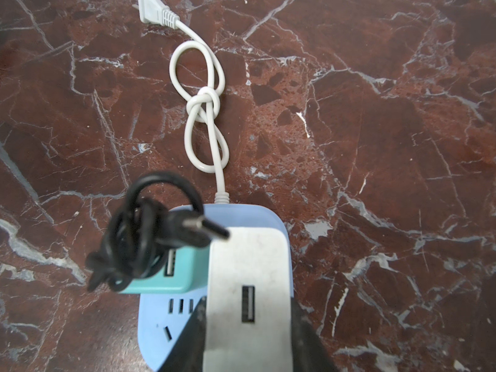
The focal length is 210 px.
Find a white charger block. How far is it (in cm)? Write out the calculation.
Location: (249, 260)
Opposite edges: (206, 299), (290, 299)
Size in pixels = 290 - 206 = 84 px
Real size ≈ 3.2 cm
Depth = focal length * real size / size in pixels = 210 * 3.2 / 84 = 8.0 cm
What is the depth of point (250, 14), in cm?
24.1
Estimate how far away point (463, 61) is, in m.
0.204
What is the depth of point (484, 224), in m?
0.162
